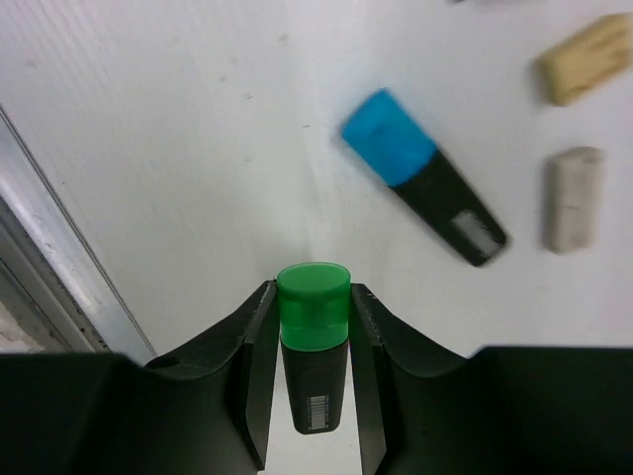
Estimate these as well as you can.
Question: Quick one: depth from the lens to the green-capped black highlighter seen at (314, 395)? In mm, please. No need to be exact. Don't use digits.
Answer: one hundred fifty millimetres

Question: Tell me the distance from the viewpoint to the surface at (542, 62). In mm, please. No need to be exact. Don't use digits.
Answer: one hundred fifty-five millimetres

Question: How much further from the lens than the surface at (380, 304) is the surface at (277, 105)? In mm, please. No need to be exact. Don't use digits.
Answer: thirty-six millimetres

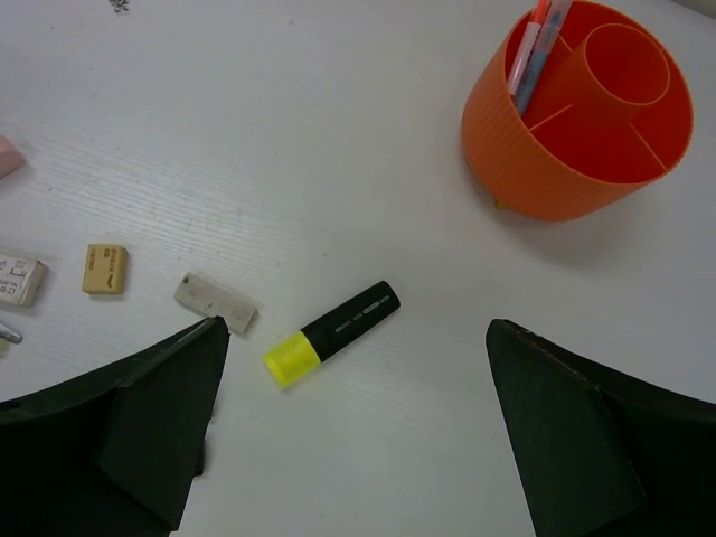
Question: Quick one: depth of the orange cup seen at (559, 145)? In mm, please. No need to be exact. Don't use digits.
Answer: three hundred twenty-one millimetres

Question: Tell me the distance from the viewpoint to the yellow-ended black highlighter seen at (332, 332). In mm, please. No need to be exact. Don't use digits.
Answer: three hundred four millimetres

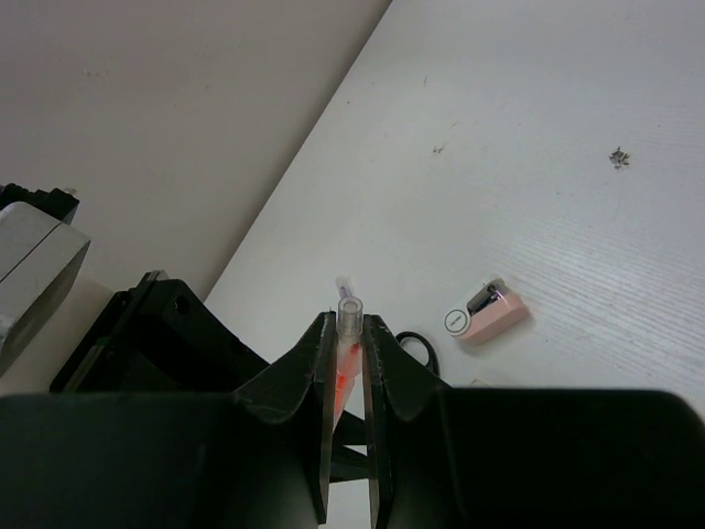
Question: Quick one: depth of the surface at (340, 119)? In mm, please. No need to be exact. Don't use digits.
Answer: six hundred eighty-three millimetres

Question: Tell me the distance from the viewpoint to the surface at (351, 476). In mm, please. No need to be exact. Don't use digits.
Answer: two hundred one millimetres

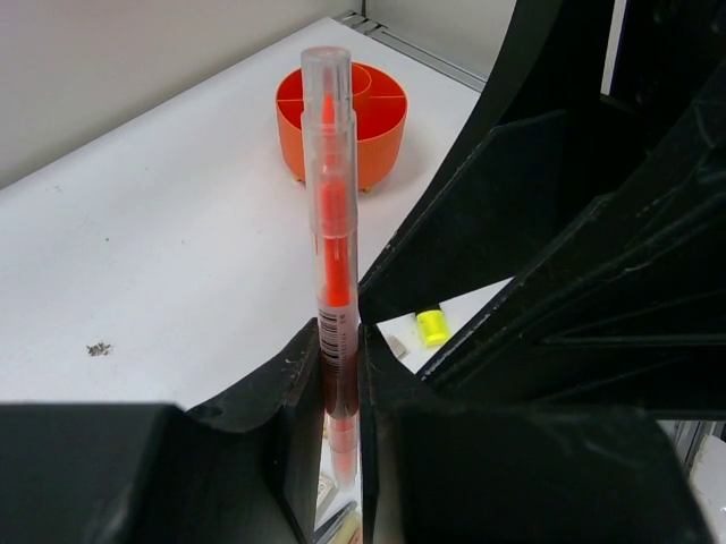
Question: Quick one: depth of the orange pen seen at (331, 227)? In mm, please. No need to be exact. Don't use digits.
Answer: eighty-four millimetres

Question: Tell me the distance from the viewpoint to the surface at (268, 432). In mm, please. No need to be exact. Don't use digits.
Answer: fifty-seven millimetres

